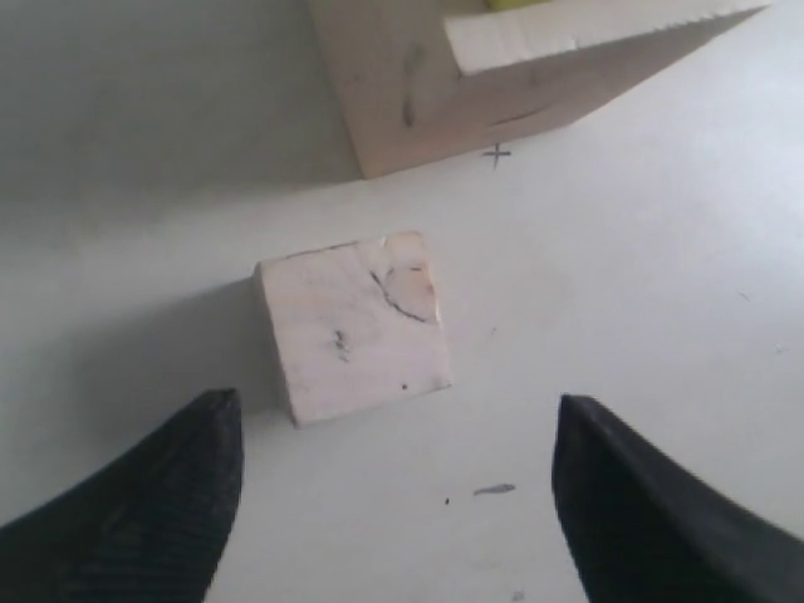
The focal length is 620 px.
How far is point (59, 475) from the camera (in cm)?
15.7
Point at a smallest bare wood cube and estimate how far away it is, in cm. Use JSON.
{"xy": [353, 308], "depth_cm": 14.4}
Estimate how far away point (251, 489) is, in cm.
17.0
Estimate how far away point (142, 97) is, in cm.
17.2
